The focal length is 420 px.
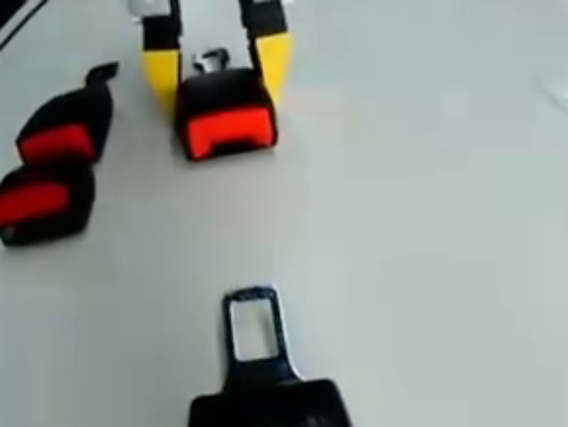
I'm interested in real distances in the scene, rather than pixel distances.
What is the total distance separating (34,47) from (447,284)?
51.4cm

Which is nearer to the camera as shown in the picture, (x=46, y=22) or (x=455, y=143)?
(x=455, y=143)

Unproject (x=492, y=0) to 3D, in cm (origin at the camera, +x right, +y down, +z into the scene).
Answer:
(32.5, -35.0, 53.1)

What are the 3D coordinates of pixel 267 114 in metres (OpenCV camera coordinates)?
(-0.008, -0.051, 0.209)

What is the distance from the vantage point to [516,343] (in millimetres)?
145

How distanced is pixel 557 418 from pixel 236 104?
8.13 inches

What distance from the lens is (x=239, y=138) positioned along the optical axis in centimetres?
21.3

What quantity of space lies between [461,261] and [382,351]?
0.199 ft

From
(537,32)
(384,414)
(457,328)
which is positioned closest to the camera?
(384,414)

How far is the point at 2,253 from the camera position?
0.184 m

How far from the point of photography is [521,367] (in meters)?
0.138

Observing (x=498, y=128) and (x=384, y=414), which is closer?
(x=384, y=414)

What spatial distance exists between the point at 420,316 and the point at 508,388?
0.047 metres

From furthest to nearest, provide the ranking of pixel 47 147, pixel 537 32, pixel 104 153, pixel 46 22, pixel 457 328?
pixel 46 22
pixel 537 32
pixel 104 153
pixel 47 147
pixel 457 328

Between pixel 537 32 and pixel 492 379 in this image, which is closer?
pixel 492 379

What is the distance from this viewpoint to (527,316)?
0.154 meters

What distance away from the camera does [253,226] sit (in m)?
0.190

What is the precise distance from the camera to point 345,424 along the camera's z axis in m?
0.107

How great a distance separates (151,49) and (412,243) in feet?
0.578

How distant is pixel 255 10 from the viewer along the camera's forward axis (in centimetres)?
22.1

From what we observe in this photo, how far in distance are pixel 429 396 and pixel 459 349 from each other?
0.079 feet

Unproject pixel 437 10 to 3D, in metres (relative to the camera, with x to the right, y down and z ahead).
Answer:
(0.187, -0.256, 0.441)

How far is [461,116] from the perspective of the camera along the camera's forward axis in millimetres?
260
